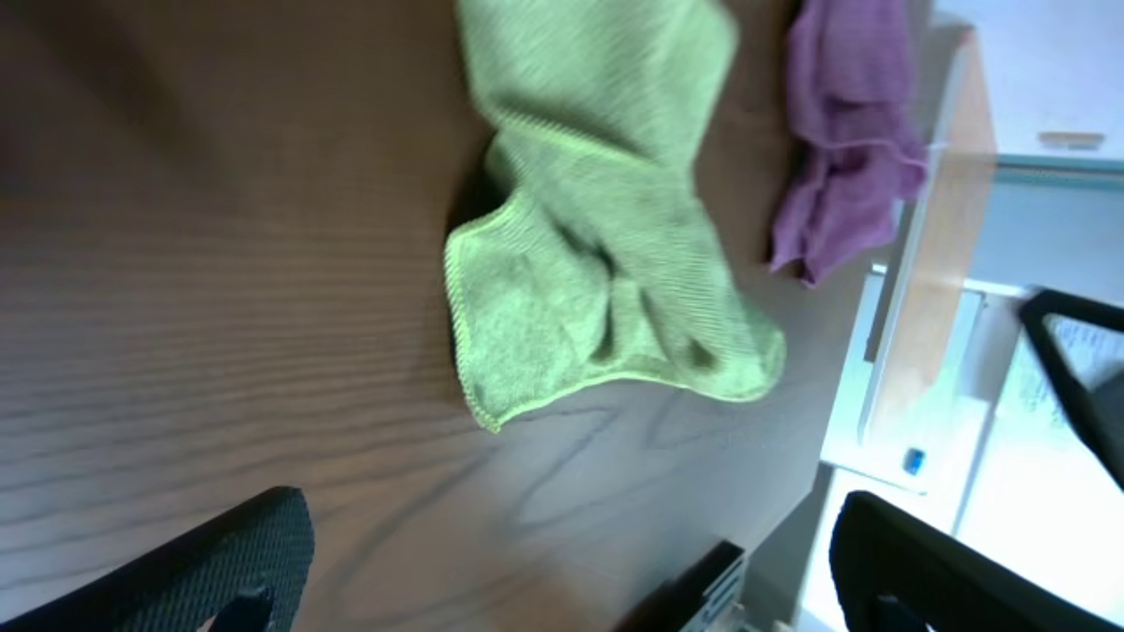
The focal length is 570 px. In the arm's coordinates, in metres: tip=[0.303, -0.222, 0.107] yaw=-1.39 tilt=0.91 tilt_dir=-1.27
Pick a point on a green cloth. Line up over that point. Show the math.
Green cloth: at (594, 299)
Where the gripper would land: (234, 338)
Gap right in the image ~ 0.145 m
Gap up in the image ~ -0.019 m (as if seen from straight overhead; perspective puts the point's pixel above the landing spot)
Image right, in the arm's axes = (cos(yaw), sin(yaw)) = (cos(-1.39), sin(-1.39)) = (0.180, -0.984)
Image up, in the arm's axes = (-sin(yaw), cos(yaw)) = (0.984, 0.180)
Move = gap right * image right + gap up * image up = 0.145 * (0.180, -0.984) + (-0.019) * (0.984, 0.180) = (0.007, -0.146) m
Goal = tip + move = (0.303, -0.222) + (0.007, -0.146) = (0.310, -0.368) m
Distance to move = sqrt(0.007**2 + (-0.146)**2) = 0.146 m
Lined up before moving (within 0.02 m)? 0.146 >= 0.02, so no
